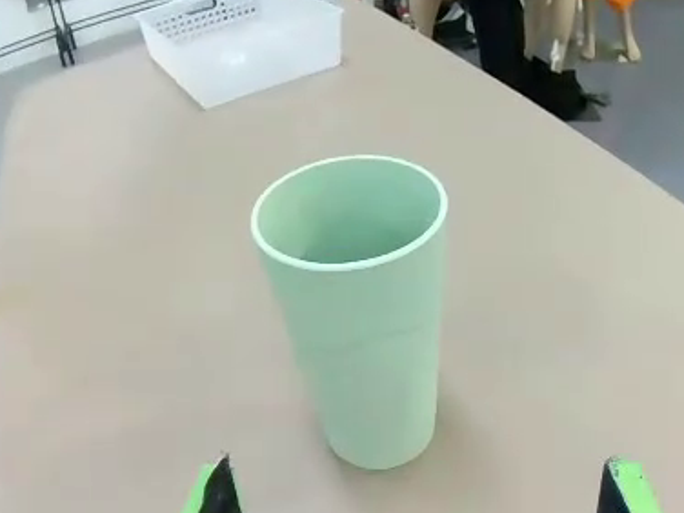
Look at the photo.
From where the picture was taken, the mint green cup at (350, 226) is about 32.8 cm away.
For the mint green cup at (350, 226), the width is 7.2 cm.
